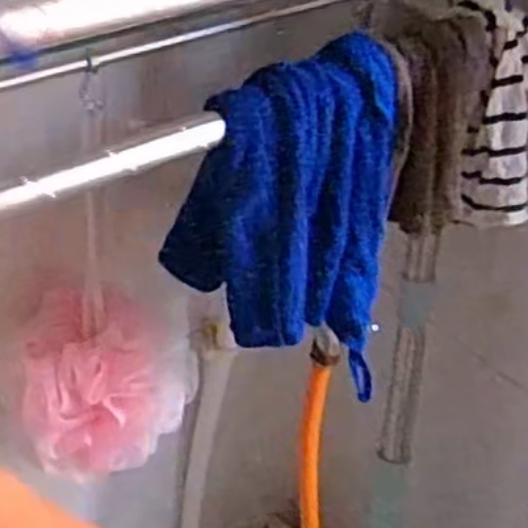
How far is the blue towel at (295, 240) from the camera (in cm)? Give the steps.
Endpoints: (396, 65), (358, 398)
Real size ≈ 19.1 cm
Apparent size = √((396 − 358)² + (398 − 65)²) = 335 px
Focal length ≈ 890 px
Distance from the camera = focal length × real size ÷ apparent size = 890 × 19.1 ÷ 335 = 50.7 cm
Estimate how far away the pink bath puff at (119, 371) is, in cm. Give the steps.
Endpoints: (108, 289), (108, 474)
Real size ≈ 12.6 cm
Apparent size = 474 − 289 = 185 px
Distance from the camera = focal length × real size ÷ apparent size = 890 × 12.6 ÷ 185 = 60.6 cm
